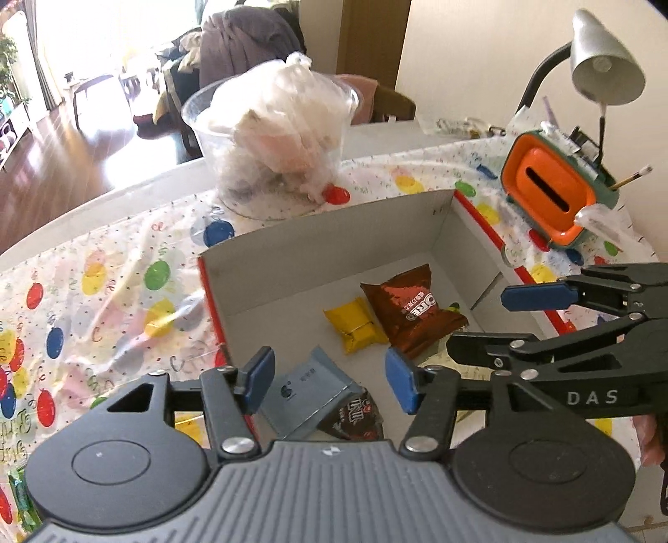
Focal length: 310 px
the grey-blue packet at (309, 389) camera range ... 28 cm
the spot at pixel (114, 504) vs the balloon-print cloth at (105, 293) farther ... the balloon-print cloth at (105, 293)
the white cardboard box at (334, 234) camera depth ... 31 cm
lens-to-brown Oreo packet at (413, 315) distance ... 30 cm
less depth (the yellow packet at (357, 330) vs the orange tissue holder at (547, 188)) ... the yellow packet
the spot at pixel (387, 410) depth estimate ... 29 cm
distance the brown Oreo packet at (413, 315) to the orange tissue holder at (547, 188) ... 34 cm
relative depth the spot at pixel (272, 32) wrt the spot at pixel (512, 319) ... 101 cm
